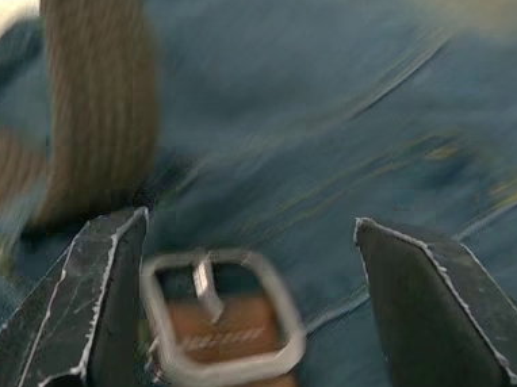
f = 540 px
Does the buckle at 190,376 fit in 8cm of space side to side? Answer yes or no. Yes
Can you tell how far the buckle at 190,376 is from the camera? 14.5cm
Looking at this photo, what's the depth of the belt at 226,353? 15.1cm
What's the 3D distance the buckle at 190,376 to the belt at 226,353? 1.2cm
